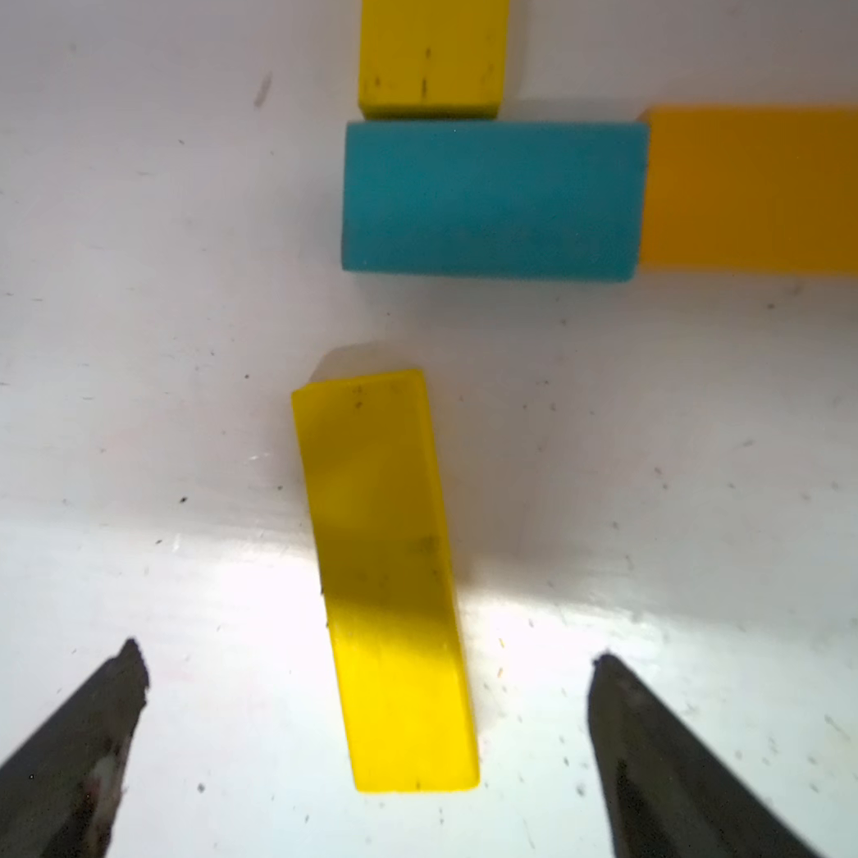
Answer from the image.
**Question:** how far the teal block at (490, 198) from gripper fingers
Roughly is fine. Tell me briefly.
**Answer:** Estimated at 9cm.

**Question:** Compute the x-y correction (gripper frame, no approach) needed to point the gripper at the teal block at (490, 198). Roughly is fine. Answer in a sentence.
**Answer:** Move 3cm right and 7cm up.

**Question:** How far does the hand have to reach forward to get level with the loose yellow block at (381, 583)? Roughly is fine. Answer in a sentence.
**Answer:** It's 3cm.

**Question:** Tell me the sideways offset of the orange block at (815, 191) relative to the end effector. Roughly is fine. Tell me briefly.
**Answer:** 9cm right.

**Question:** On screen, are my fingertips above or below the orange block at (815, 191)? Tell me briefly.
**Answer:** The fingertips appear below the orange block at (815, 191) in the picture.

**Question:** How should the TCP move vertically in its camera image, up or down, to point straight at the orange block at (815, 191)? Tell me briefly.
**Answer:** Up, in its own frame.

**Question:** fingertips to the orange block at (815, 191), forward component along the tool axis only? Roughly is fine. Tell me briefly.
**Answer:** Close to 5cm.

